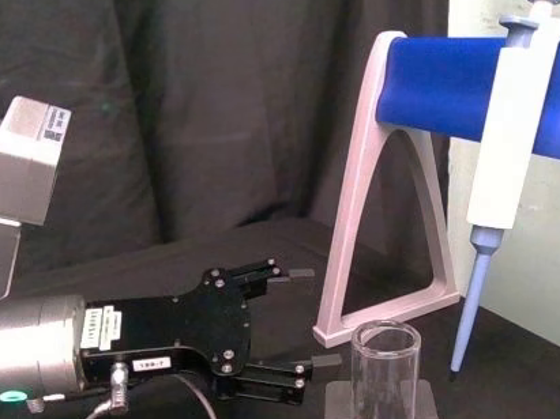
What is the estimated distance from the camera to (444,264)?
540mm

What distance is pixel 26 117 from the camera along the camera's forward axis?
0.24 meters

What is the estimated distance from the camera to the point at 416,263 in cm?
91.6

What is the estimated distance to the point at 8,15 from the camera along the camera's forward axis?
61.4 centimetres

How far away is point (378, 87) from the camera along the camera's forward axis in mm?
444

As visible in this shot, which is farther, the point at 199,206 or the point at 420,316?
the point at 199,206

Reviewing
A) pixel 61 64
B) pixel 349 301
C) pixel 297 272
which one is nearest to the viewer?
pixel 297 272

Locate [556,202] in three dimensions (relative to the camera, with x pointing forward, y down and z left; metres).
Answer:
(0.750, -0.012, -0.406)

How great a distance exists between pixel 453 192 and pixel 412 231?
9.8 centimetres

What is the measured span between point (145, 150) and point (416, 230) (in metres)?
0.46

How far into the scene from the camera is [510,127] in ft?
0.95

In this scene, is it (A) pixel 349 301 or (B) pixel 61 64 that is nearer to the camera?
(A) pixel 349 301

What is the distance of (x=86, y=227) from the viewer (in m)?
0.72

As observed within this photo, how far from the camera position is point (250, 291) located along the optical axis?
378 millimetres

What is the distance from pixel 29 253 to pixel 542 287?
0.74 metres

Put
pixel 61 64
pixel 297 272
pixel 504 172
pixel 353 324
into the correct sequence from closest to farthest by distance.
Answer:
pixel 504 172, pixel 297 272, pixel 353 324, pixel 61 64

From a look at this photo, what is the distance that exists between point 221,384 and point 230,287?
2.73 inches

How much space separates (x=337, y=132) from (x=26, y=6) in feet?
1.42

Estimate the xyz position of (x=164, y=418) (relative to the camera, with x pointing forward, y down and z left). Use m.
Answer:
(0.419, 0.162, 0.089)

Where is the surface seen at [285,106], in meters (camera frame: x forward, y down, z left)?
(0.791, -0.149, -0.009)

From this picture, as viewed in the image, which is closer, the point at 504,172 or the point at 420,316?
the point at 504,172

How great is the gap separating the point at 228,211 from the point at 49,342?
508 millimetres

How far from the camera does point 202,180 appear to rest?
2.542ft
